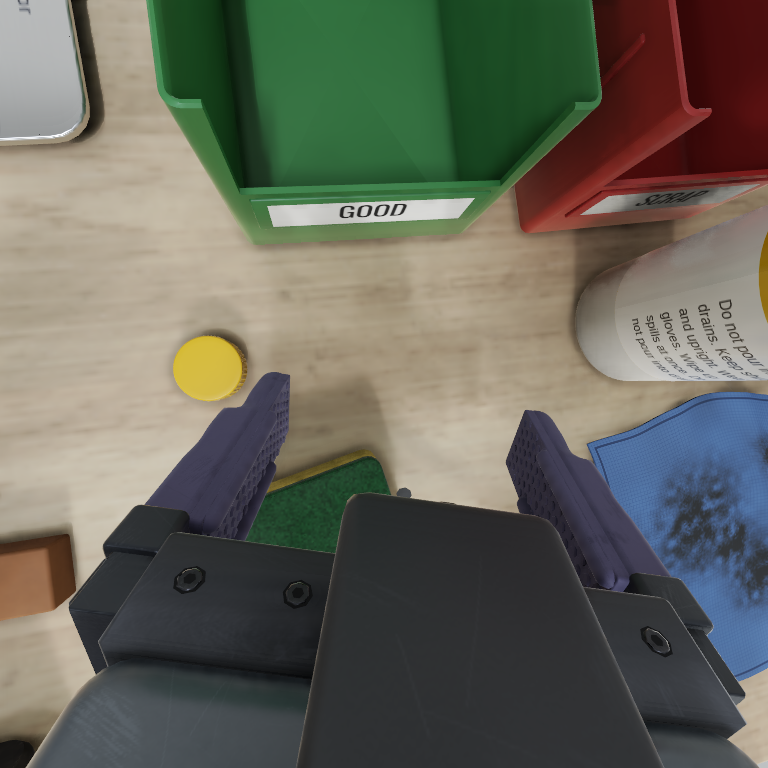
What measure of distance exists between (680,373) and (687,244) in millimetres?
70

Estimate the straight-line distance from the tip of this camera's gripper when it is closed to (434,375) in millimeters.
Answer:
103

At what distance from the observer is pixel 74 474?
218 mm

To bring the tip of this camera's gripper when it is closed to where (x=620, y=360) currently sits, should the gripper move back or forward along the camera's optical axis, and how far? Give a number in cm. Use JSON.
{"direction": "forward", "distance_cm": 8.5}

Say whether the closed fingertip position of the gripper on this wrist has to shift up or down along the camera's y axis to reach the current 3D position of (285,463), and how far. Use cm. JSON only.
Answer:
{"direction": "down", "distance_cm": 3.5}

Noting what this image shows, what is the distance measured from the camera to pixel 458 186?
7.30 inches

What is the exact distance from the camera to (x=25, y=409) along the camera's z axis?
21.4 centimetres

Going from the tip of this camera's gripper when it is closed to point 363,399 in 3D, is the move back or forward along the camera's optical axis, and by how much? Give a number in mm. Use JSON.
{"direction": "forward", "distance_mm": 89}

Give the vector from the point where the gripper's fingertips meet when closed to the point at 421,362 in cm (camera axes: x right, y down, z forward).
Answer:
(1.7, -3.0, 9.6)

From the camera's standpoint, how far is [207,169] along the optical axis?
148 mm

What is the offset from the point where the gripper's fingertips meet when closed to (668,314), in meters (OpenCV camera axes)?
(0.141, -0.051, 0.039)

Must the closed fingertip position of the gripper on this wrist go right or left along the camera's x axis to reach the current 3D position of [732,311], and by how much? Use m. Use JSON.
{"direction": "right", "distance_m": 0.147}

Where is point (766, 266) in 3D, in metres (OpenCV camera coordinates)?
(0.156, -0.048, 0.153)

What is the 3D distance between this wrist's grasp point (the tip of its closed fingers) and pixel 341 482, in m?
0.075

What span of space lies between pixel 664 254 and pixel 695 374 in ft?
0.226

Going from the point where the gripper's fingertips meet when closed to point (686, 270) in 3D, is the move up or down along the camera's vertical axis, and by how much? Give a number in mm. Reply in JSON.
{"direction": "up", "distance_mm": 72}

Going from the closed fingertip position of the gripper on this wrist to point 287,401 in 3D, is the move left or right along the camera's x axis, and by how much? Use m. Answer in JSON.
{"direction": "left", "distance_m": 0.046}

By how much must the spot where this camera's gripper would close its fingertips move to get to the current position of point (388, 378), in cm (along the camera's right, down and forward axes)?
(-0.5, -1.9, 9.2)

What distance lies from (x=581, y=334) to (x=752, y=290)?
0.106 m

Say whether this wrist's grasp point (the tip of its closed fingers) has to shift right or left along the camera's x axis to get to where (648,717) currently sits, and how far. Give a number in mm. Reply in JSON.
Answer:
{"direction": "right", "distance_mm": 31}
